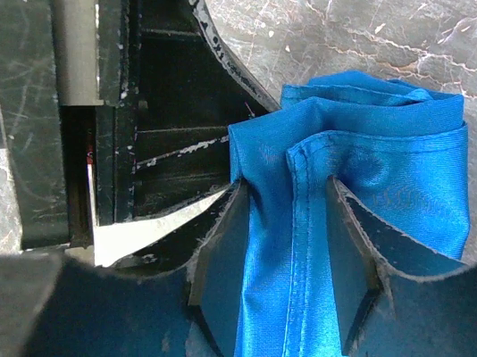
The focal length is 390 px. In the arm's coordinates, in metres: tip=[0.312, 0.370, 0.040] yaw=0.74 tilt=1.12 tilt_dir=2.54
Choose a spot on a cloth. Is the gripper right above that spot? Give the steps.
Cloth: at (363, 128)
Spot straight below the gripper: (315, 191)
Gap right in the picture ≈ 0.032 m
Gap up in the picture ≈ 0.018 m
Picture right, in the arm's axes = (cos(yaw), sin(yaw)) = (cos(0.74), sin(0.74)) = (0.738, 0.674)
Picture up, in the arm's axes = (-sin(yaw), cos(yaw)) = (-0.674, 0.738)
Move = gap right × picture right + gap up × picture up = 0.032 × (0.738, 0.674) + 0.018 × (-0.674, 0.738) = (0.011, 0.035) m
New position = tip + move = (0.312, 0.370) + (0.011, 0.035) = (0.323, 0.405) m
Length of the move = √(0.011² + 0.035²) = 0.037 m
Lined up (within 0.02 m)? 0.037 ≥ 0.02, so no
